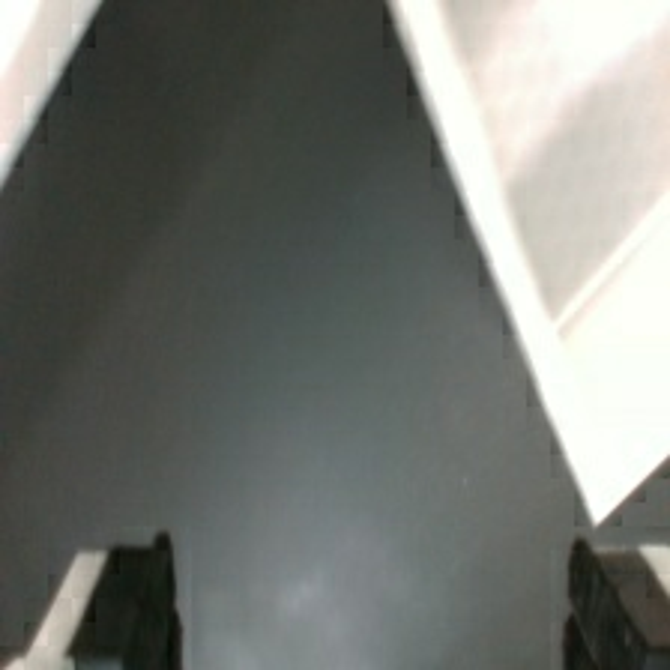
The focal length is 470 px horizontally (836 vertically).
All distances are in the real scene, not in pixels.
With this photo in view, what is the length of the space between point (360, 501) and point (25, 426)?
0.356 feet

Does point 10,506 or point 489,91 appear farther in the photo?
point 10,506

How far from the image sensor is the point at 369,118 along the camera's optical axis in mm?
128

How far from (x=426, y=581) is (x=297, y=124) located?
9.8 centimetres

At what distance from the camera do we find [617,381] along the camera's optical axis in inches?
4.66

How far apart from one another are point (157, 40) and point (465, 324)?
0.317ft

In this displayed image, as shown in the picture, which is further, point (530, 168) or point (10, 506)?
point (10, 506)

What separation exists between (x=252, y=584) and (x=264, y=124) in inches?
3.57

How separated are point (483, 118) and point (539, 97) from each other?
1.5 centimetres

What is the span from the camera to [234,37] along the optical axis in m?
0.124

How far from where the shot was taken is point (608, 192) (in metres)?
0.131

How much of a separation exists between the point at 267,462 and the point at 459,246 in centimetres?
7.2

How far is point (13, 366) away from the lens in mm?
147

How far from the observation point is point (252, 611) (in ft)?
0.556

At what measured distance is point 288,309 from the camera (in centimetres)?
14.1

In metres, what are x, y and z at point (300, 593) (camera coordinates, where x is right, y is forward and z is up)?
(-0.014, 0.167, -0.053)

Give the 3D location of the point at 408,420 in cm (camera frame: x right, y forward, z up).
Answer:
(2.2, 15.0, -1.6)

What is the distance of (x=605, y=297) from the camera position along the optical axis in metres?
0.134

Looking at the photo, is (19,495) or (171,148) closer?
(171,148)

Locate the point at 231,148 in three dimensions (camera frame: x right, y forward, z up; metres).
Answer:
(-0.030, 0.130, 0.028)

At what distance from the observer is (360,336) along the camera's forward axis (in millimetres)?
143
